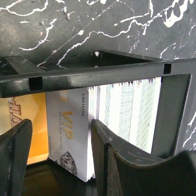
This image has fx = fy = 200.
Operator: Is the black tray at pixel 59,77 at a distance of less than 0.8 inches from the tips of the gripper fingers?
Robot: Nope.
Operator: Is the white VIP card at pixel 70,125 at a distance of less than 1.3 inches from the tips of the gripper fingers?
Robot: Yep.
